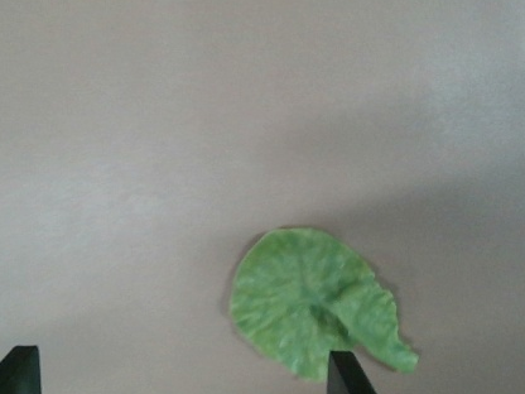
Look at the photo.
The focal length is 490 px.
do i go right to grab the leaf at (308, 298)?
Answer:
Yes.
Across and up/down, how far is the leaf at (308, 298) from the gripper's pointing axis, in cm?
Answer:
Right: 7.9 cm and down: 3.6 cm.
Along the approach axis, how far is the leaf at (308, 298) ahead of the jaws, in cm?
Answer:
~19.8 cm.
